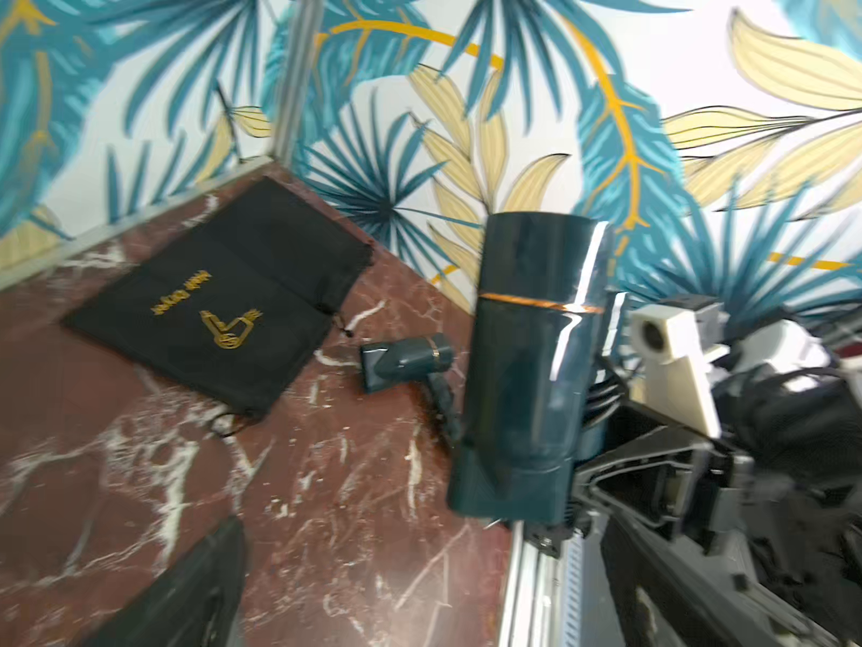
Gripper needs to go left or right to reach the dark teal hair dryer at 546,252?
right

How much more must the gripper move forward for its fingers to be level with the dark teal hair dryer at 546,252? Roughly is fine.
approx. 10 centimetres

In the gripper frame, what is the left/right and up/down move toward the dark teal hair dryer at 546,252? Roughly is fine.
right by 6 centimetres / up by 4 centimetres

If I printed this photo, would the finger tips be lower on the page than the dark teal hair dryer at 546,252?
yes

